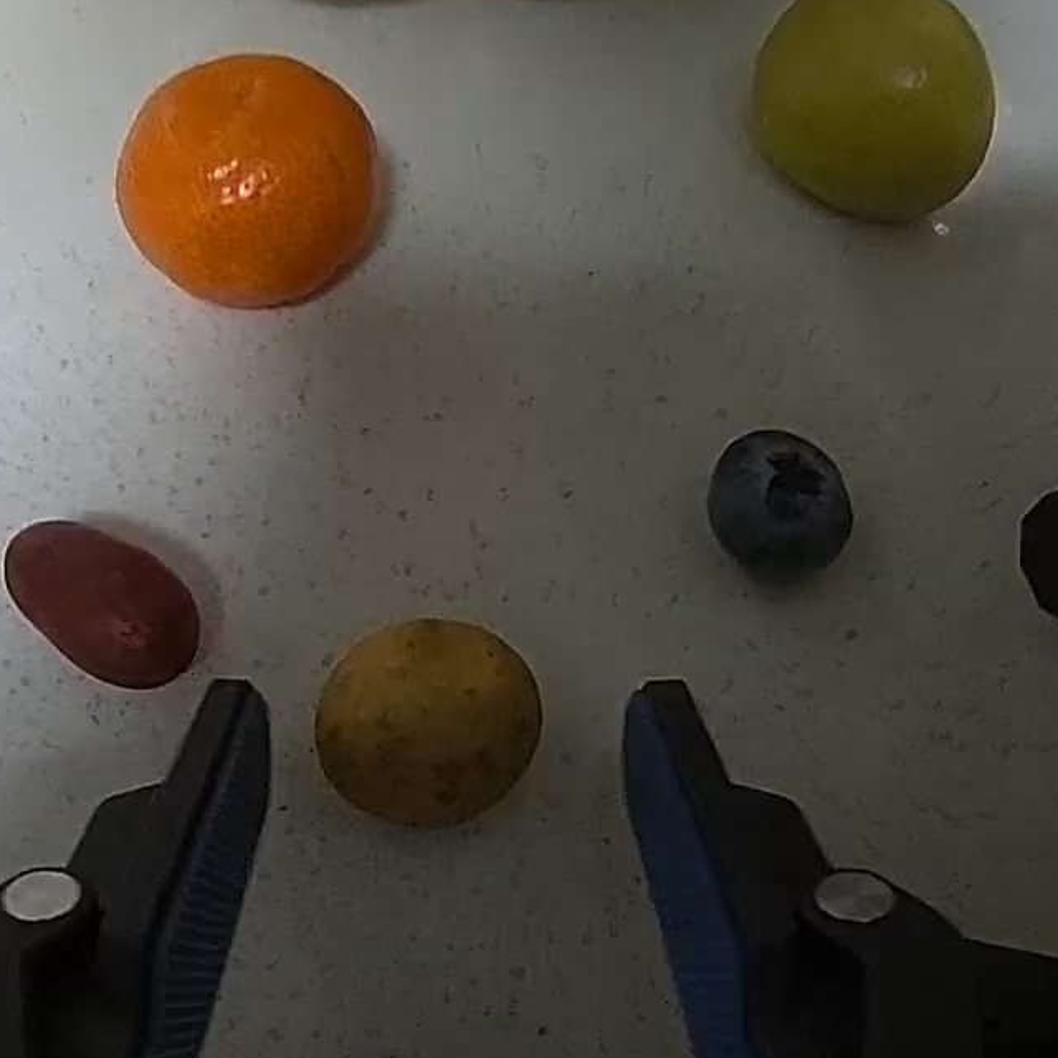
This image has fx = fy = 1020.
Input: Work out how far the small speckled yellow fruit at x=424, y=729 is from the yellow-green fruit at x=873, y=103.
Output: I get 13.1 cm.
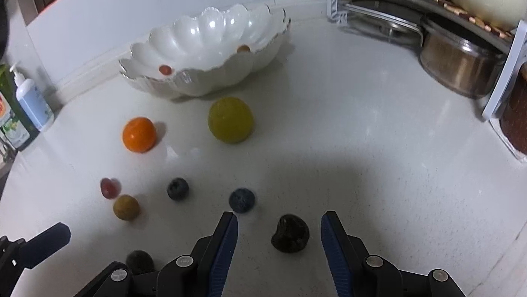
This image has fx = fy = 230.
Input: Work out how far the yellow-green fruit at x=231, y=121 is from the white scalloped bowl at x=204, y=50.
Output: I get 26.5 cm.
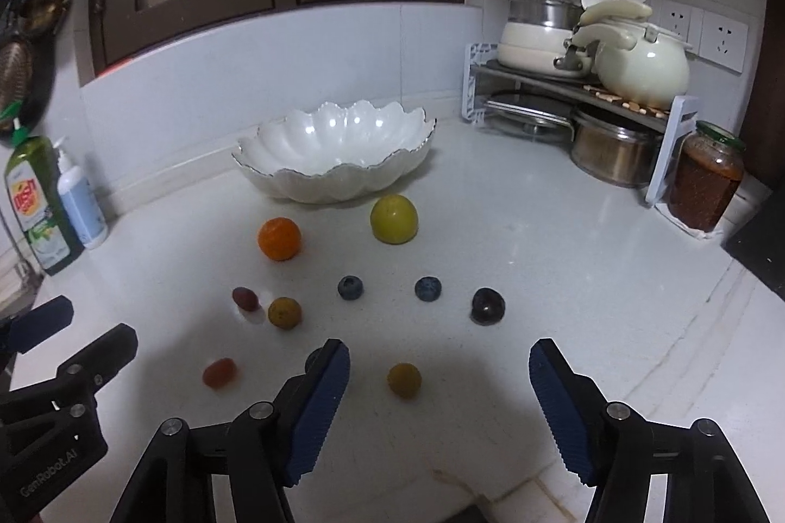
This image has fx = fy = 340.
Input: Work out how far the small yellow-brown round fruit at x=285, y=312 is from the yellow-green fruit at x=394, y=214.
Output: I get 13.7 cm.
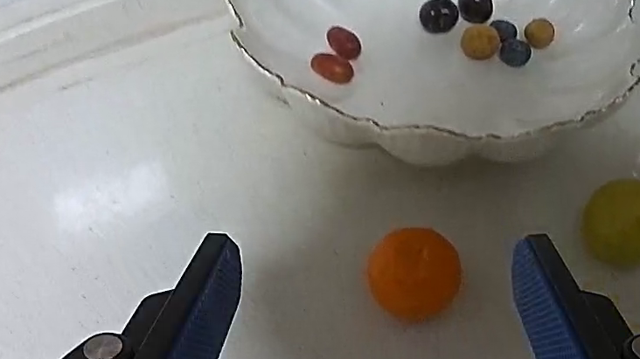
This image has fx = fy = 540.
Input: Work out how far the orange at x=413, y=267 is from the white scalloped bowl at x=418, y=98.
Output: I get 14.3 cm.
